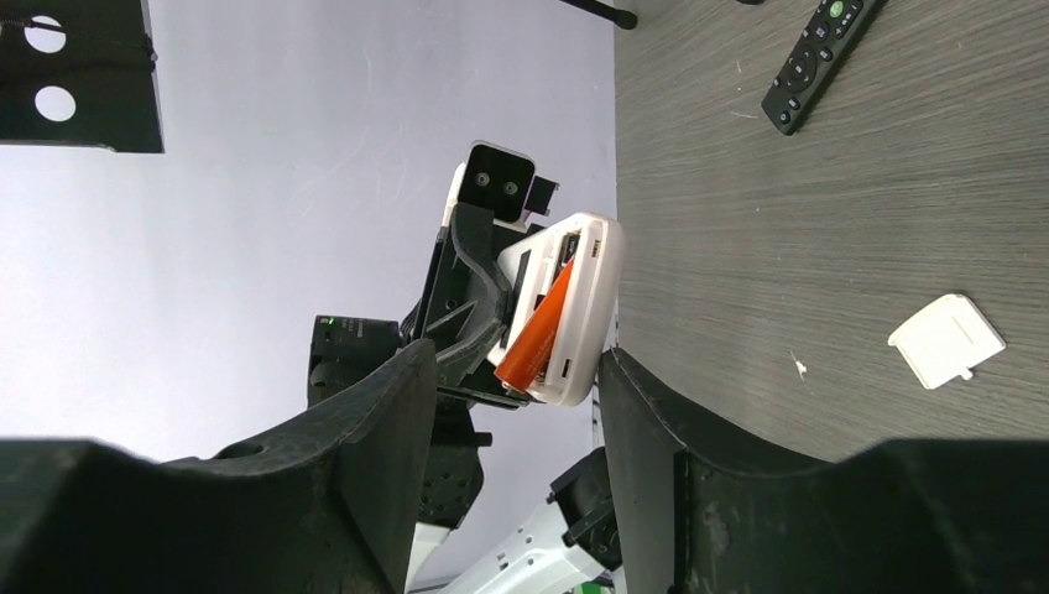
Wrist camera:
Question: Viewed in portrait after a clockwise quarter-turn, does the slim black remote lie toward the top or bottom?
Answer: Bottom.

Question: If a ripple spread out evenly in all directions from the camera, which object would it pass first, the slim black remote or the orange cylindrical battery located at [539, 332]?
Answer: The orange cylindrical battery.

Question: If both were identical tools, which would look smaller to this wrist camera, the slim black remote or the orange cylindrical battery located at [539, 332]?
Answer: The slim black remote.

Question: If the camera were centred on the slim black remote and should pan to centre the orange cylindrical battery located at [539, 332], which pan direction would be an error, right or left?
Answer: Right.

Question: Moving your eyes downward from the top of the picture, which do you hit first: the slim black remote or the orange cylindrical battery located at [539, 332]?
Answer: The slim black remote.

